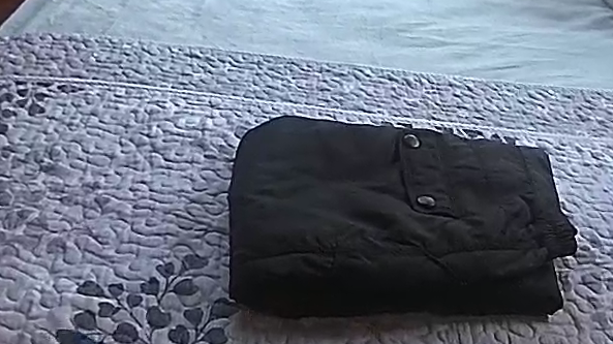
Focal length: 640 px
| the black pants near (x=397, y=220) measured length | 34.0 centimeters |
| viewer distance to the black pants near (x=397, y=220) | 57.9 centimeters |
